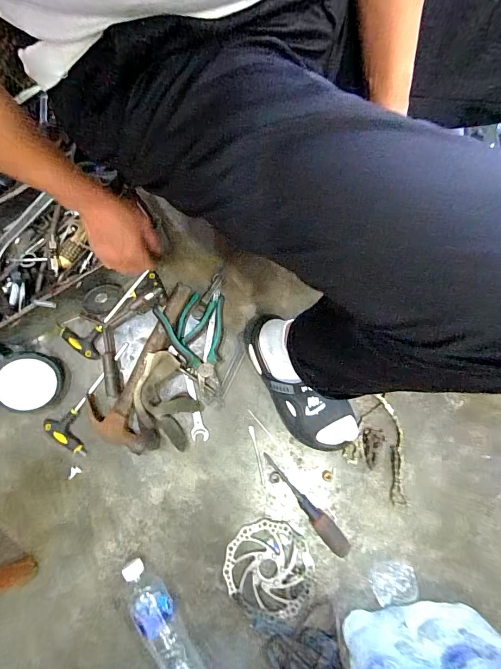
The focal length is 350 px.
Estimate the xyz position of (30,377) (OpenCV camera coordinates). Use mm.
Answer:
(-384, 76, 621)

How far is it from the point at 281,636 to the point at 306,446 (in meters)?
0.31

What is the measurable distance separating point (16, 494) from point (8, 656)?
0.839ft

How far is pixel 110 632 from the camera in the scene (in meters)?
0.60

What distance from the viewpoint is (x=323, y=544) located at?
0.63 m

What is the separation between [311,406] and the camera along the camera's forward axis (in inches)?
24.09

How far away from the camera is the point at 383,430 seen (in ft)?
2.20

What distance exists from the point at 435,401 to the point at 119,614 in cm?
68.1

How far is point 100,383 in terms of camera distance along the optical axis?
2.196 ft

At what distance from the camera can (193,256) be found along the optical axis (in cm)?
72.3

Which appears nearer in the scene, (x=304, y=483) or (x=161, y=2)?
(x=161, y=2)

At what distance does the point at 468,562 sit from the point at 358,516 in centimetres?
21.4

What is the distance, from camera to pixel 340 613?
610 millimetres

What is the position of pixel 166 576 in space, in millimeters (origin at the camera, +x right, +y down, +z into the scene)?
(-149, 425, 624)

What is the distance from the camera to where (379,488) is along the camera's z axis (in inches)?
25.90

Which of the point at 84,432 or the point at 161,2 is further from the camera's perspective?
the point at 84,432

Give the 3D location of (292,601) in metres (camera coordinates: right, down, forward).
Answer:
(0.072, 0.458, 0.609)

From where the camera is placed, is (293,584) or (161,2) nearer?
(161,2)

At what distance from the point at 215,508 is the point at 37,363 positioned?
0.41 meters

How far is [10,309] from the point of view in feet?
2.07

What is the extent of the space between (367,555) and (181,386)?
45.4cm
